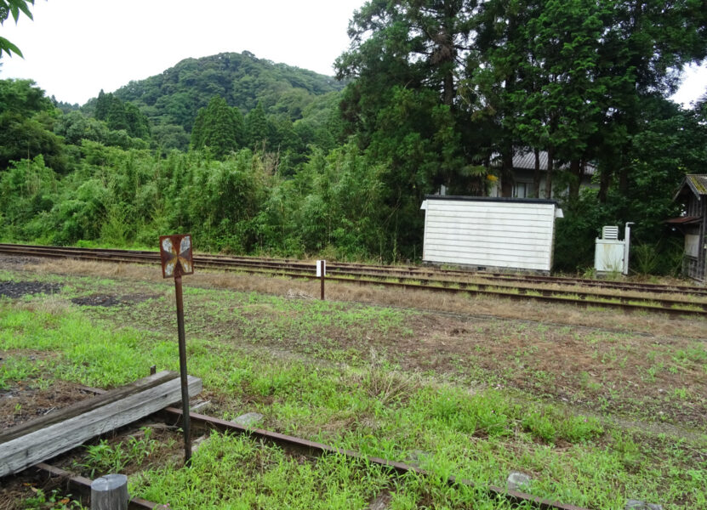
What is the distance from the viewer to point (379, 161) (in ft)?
55.8

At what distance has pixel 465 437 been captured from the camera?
3.32 meters

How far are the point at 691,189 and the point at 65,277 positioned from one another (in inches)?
687

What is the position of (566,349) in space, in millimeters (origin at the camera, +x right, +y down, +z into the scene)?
(2776, 1238, 5637)

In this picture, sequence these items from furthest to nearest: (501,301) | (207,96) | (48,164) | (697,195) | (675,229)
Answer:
(207,96), (48,164), (675,229), (697,195), (501,301)

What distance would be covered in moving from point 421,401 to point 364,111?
16.7 m

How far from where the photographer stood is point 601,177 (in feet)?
56.3

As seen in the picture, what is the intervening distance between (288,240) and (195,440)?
12.7 m

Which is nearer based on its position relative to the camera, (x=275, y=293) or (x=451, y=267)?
(x=275, y=293)

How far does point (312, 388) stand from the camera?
4.31 metres

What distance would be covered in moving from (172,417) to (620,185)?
58.3 ft

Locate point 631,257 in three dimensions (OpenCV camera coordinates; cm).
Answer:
(964, 10, 1497)

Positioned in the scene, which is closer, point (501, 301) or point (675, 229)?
point (501, 301)

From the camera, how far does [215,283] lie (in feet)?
33.5

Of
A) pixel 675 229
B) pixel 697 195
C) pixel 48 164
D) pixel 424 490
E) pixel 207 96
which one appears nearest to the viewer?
pixel 424 490

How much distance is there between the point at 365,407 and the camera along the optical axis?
380 centimetres

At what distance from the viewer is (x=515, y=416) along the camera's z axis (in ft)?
12.4

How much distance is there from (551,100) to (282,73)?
66.4 m

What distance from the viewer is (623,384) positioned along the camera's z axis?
456 cm

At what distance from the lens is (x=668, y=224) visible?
1470cm

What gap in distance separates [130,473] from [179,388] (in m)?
1.02

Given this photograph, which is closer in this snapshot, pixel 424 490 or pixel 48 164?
pixel 424 490

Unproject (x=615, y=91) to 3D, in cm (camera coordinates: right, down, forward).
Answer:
(909, -568, 1498)
